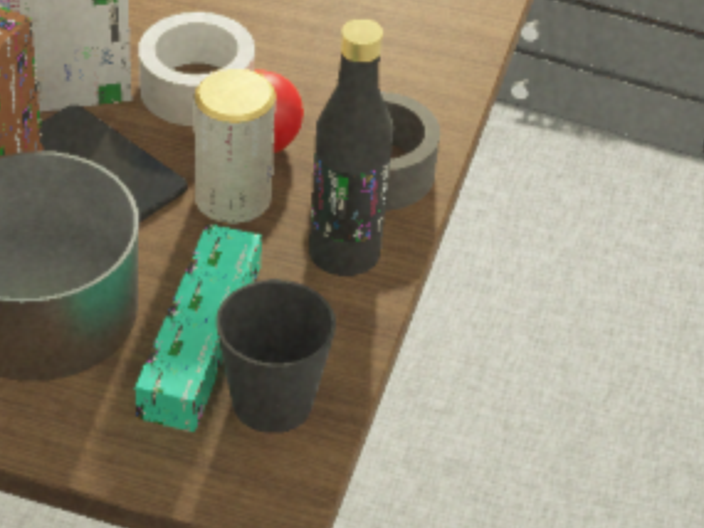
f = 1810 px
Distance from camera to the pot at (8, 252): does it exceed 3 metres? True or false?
False
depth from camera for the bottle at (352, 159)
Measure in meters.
1.42 metres
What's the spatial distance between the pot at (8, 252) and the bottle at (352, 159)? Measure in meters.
0.31 metres
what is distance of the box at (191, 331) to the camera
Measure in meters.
1.41 metres
